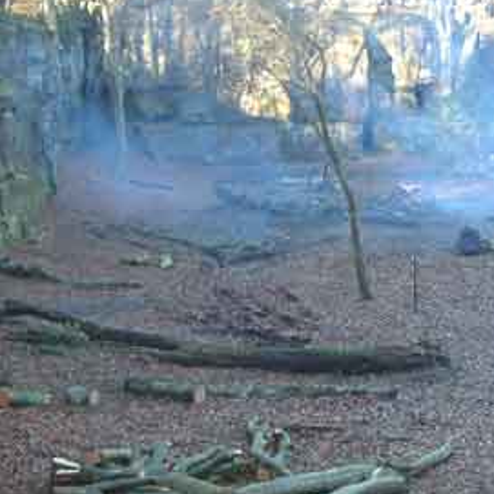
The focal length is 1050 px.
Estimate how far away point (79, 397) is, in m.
10.086
